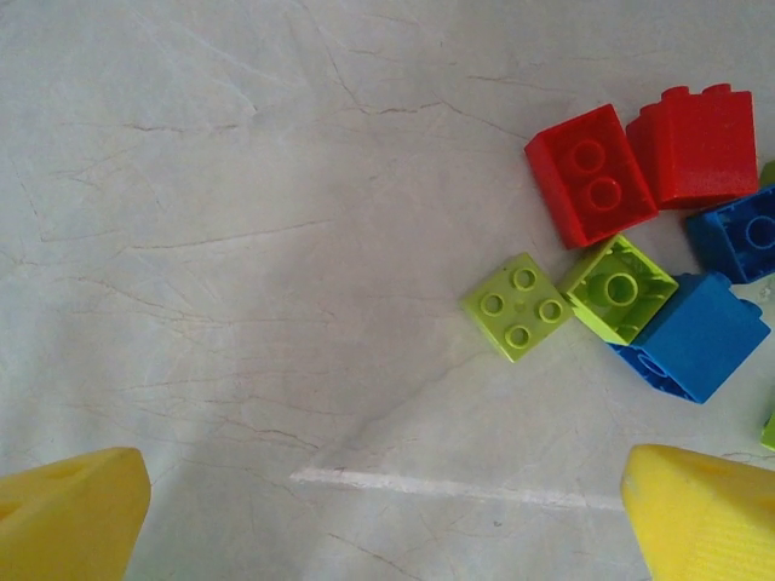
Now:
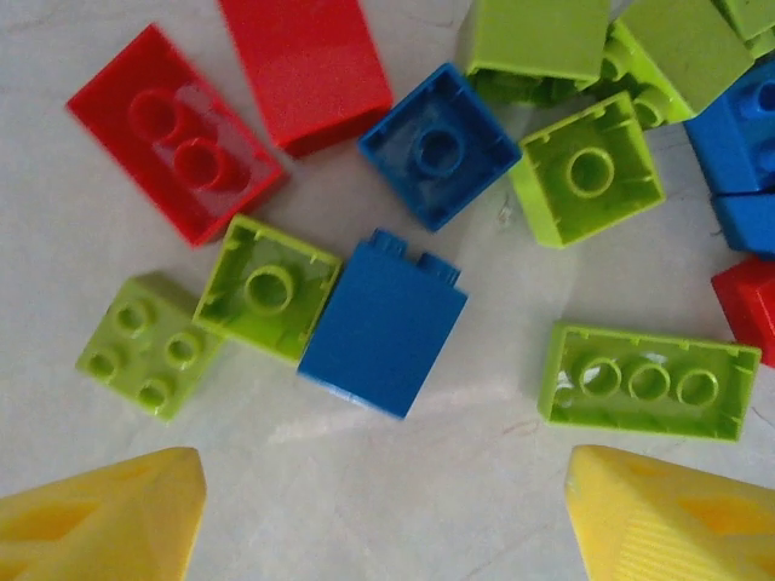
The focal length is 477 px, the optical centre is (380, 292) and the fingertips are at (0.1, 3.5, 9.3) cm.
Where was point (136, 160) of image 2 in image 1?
[566, 178]
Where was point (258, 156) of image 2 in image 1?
[648, 201]
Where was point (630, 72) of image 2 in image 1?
out of view
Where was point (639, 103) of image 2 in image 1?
out of view
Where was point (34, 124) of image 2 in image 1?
[470, 137]
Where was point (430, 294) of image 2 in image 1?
[746, 321]
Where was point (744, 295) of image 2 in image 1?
out of view
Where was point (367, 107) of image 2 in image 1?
[732, 192]
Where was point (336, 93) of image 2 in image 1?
[720, 179]
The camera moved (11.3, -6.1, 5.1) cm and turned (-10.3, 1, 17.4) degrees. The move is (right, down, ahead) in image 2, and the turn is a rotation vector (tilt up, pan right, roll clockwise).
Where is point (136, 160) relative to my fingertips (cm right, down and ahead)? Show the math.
Match in image 1: (566, 178)
Lens distortion: small
Corrected for the turn = (566, 178) rotated by (10.3, -1, -17.4) degrees = (511, 30)
Disparity in x = 511 − 136 = 375 px
Pixels from centre = 511 − 380 = 131 px
Depth = (focal length × move right − pixels from centre × move ahead) / disparity = (477 × 11.3 − 131 × 5.1) / 375 = (5390.1 − 668.1) / 375 = 4722 / 375 = 12.6 cm
Right of the camera = (x − centre x) × depth / focal length = (136 − 380) × 12.6 / 477 = -6.4 cm
Down from the camera = (y − centre y) × depth / focal length = (160 − 292) × 12.6 / 477 = -3.5 cm
From the fingertips = (right, down, depth) − fingertips = (-6.4, -3.5, 12.6) − (0.1, 3.5, 9.3) = (-6.5, -7.0, 3.3) cm
Is that point where the fingertips would close? no
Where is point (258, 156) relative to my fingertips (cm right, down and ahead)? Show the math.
Match in image 1: (648, 201)
Lens distortion: small
Corrected for the turn = (648, 201) rotated by (10.3, -1, -17.4) degrees = (600, 29)
Disparity in x = 600 − 258 = 342 px
Pixels from centre = 600 − 380 = 220 px
Depth = (focal length × move right − pixels from centre × move ahead) / disparity = (477 × 11.3 − 220 × 5.1) / 342 = (5390.1 − 1122) / 342 = 4268.1 / 342 = 12.5 cm
Right of the camera = (x − centre x) × depth / focal length = (258 − 380) × 12.5 / 477 = -3.2 cm
Down from the camera = (y − centre y) × depth / focal length = (156 − 292) × 12.5 / 477 = -3.6 cm
From the fingertips = (right, down, depth) − fingertips = (-3.2, -3.6, 12.5) − (0.1, 3.5, 9.3) = (-3.3, -7.1, 3.2) cm
Is that point where the fingertips would close? no
